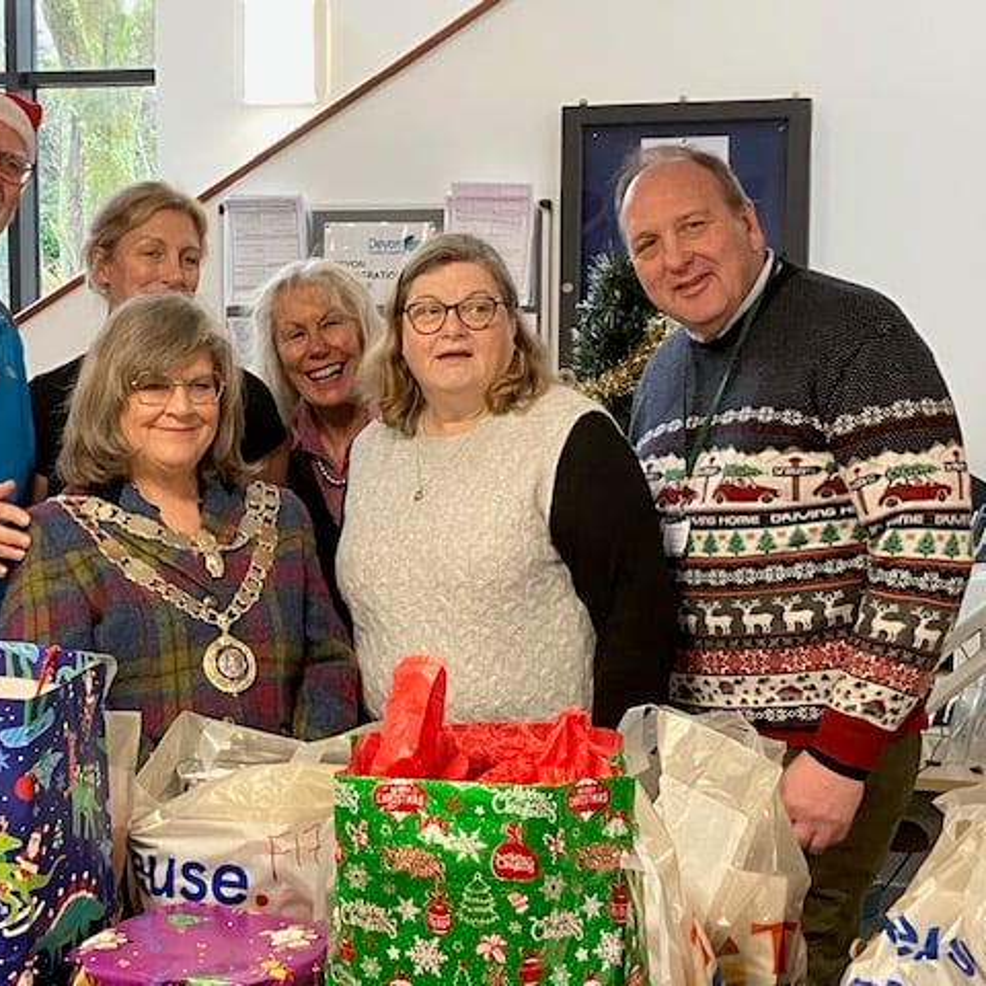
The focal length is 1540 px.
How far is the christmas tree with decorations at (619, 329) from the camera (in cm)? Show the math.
Edges: (613, 249), (625, 429)
Real size ≈ 32.1 cm
Size in the image = √((625 − 613)² + (429 − 249)²) = 180 px
Distance from the camera = focal length × real size / size in the image = 1540 × 32.1 / 180 = 274.6 cm
